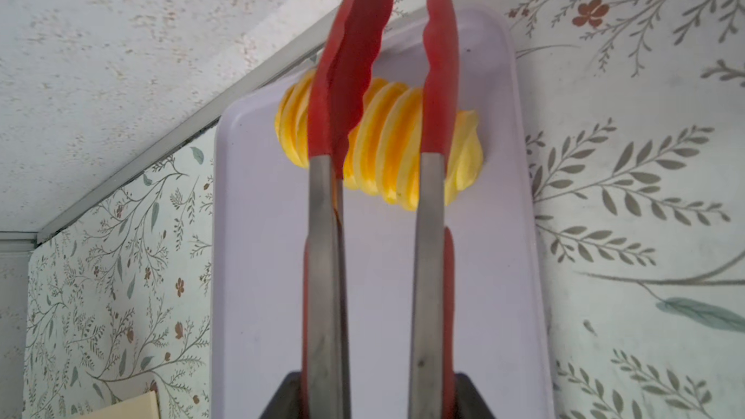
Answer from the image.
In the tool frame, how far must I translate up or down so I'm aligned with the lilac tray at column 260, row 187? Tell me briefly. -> Move the gripper 5.2 cm down.
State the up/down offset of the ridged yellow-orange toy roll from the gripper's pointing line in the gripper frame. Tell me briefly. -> Move 0.8 cm up.
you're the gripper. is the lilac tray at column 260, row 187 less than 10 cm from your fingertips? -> No.
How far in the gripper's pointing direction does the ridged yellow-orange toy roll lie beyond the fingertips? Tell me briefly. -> About 11.5 cm, forward only.
